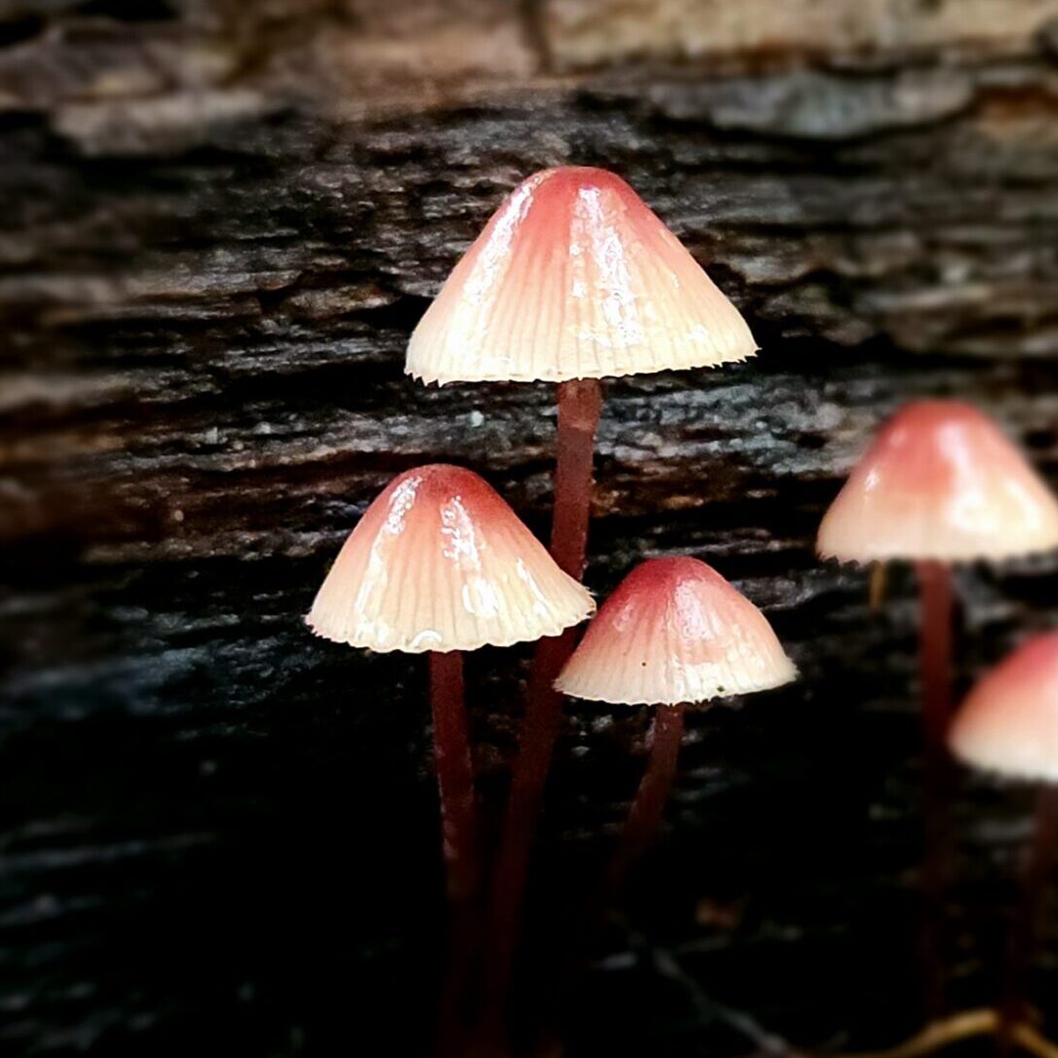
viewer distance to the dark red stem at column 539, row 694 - 12.1 centimetres
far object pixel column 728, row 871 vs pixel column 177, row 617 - pixel column 728, row 871
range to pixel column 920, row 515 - 13.1 centimetres
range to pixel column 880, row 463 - 13.2 centimetres
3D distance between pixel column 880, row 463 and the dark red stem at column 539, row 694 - 3.2 centimetres
